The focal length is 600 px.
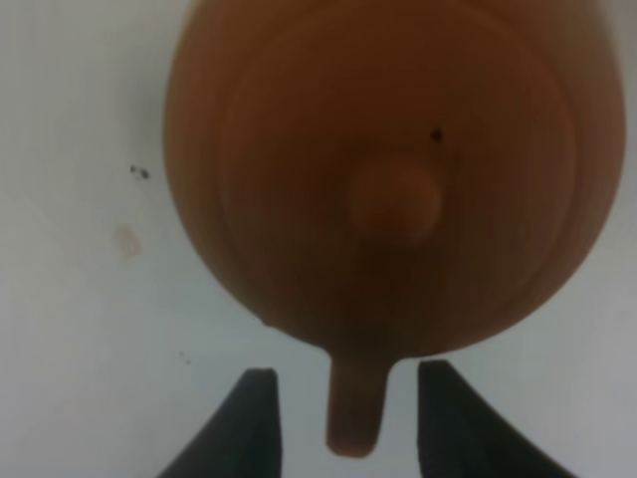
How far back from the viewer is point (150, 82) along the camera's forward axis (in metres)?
0.150

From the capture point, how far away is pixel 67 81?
0.503 ft

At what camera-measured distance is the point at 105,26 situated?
14.8 cm

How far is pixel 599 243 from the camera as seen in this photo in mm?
150

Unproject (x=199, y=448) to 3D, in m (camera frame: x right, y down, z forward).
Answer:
(-0.017, 0.029, 0.086)

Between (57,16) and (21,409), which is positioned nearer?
(57,16)

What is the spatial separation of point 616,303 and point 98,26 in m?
0.146

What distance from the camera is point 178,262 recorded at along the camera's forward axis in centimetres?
16.6

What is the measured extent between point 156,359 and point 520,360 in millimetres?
103

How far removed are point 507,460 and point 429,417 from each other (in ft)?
0.063

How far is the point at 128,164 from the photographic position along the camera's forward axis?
15.8 centimetres

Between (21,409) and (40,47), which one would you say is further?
(21,409)

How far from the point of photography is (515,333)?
0.161 meters

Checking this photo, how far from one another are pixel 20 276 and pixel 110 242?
0.101 feet

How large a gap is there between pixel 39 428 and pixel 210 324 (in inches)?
2.79

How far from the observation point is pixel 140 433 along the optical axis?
0.187m

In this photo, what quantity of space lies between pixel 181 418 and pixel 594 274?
0.124 metres

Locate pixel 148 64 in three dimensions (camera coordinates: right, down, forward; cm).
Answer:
(-4.1, -4.4, 14.9)

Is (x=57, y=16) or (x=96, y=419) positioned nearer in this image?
(x=57, y=16)

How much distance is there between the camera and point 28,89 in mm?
155

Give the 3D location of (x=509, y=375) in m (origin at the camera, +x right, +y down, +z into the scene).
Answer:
(0.053, 0.036, 0.165)
